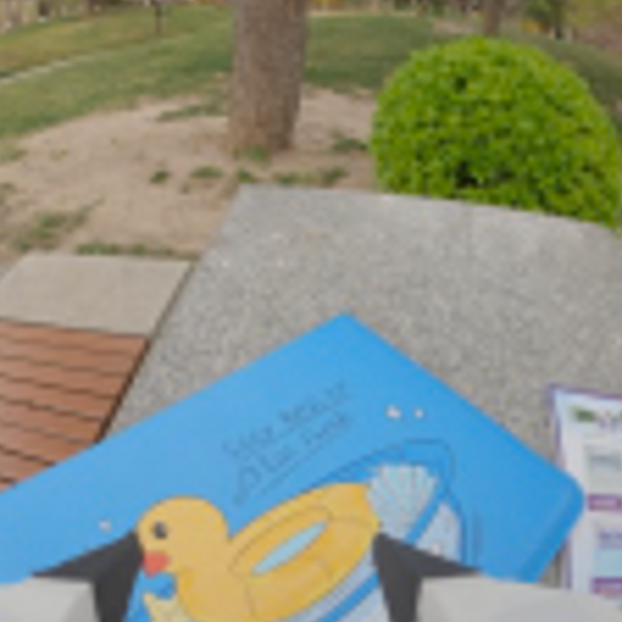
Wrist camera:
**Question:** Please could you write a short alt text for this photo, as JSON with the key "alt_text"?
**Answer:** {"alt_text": "A flat blue item printed with a yellow cartoon duck on a grey surface outdoors, with a tree trunk and a rounded green bush behind"}

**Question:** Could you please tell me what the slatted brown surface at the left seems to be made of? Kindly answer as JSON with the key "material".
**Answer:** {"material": "wood"}

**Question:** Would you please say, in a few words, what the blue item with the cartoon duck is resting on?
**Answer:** On the grey speckled surface

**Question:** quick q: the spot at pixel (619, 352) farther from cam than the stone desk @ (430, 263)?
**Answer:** No.

